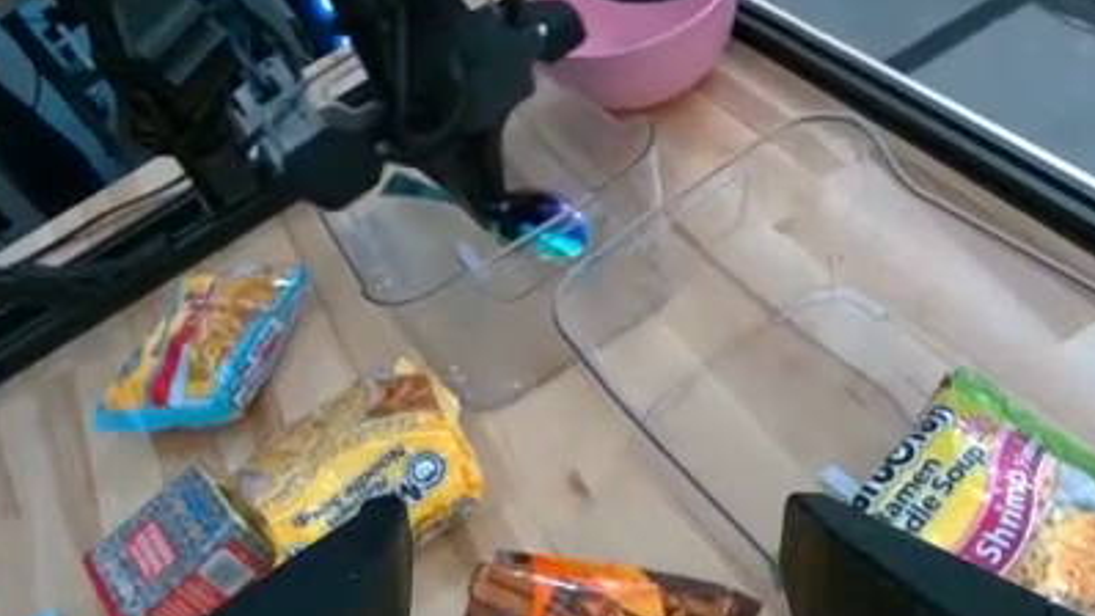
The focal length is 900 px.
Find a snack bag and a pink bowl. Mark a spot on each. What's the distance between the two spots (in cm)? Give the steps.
Snack bag: at (381, 441), depth ~ 46.0 cm
Pink bowl: at (650, 53), depth ~ 55.6 cm
Gap in the image plane ~ 28.1 cm
Depth gap = 55.6 - 46.0 = 9.6 cm
Straight-line distance = sqrt(gap in the image plane**2 + depth gap**2) = sqrt(28.1**2 + 9.6**2) = 29.7 cm
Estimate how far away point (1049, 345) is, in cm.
42.0
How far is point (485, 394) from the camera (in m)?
0.514
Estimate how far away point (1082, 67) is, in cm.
171.1
